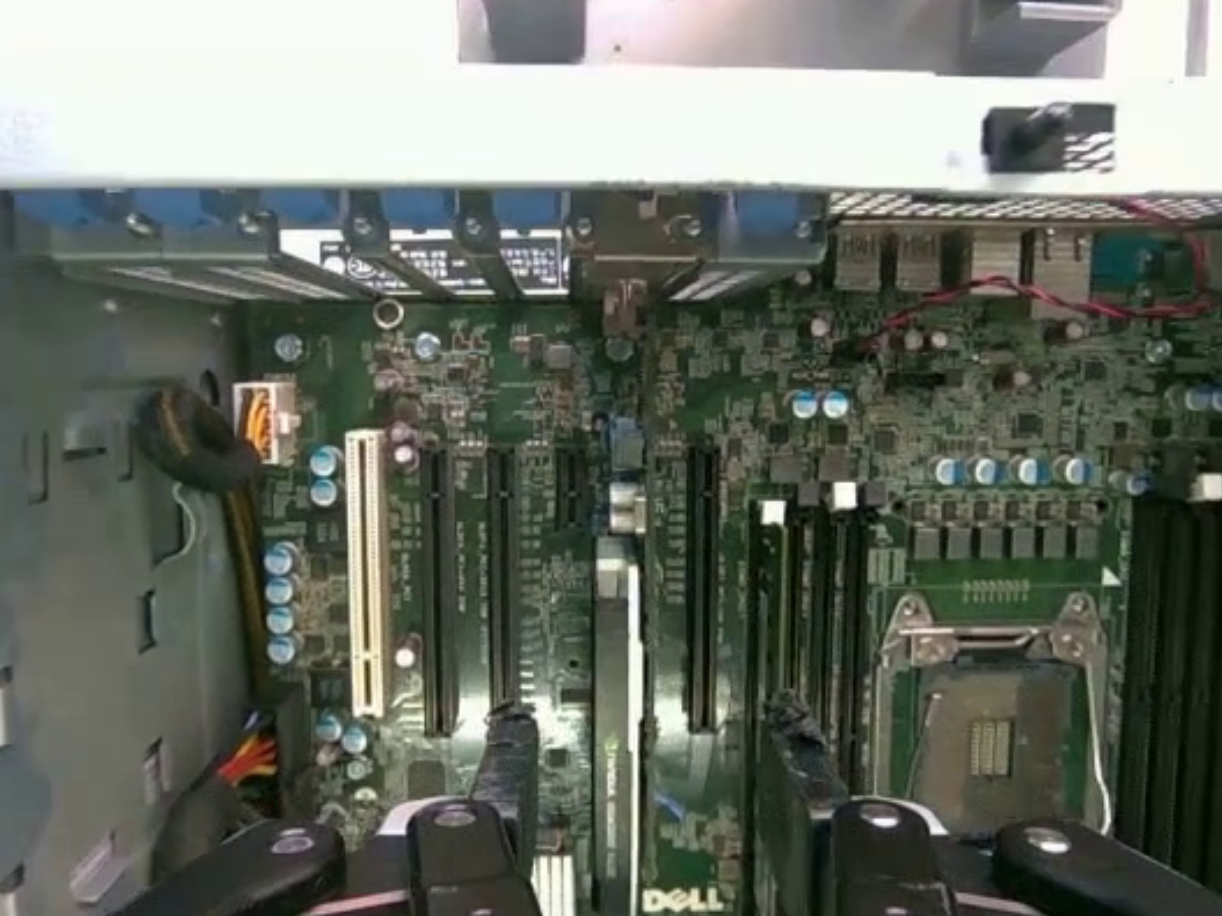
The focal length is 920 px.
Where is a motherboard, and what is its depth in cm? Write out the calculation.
Location: (842, 488)
Endpoints: (276, 671), (1132, 568)
Size in pixels = sqrt((1132 - 276)^2 + (671 - 568)^2) = 862 px
Actual size: about 27.5 cm
Depth = focal length * actual size / size in pixels = 920 * 27.5 / 862 = 29.4 cm
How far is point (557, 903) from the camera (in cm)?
29.0
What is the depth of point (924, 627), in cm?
28.8
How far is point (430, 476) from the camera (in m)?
0.275
